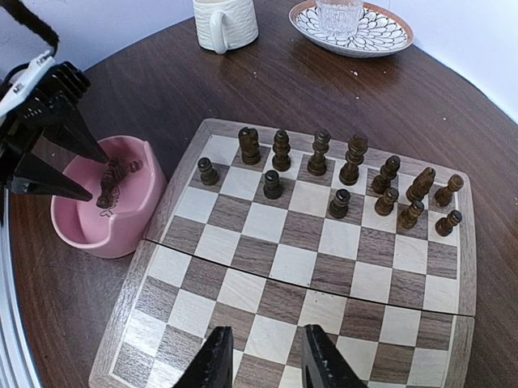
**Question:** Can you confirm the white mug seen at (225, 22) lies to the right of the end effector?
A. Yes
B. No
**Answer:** B

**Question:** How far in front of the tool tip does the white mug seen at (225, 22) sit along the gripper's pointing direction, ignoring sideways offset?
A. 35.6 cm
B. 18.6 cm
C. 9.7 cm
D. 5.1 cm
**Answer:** A

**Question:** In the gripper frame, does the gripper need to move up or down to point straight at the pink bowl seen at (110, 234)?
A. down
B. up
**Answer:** A

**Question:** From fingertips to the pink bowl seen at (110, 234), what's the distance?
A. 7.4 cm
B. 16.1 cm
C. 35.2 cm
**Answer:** B

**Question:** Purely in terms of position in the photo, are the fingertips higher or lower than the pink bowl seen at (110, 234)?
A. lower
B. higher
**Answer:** A

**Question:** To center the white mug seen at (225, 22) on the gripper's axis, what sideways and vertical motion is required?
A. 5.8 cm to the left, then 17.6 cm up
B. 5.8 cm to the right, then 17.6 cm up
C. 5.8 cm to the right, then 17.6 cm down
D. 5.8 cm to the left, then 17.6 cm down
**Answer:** A

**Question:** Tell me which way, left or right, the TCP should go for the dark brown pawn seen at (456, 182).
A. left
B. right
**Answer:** B

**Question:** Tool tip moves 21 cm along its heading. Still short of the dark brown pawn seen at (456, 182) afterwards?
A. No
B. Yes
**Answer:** A

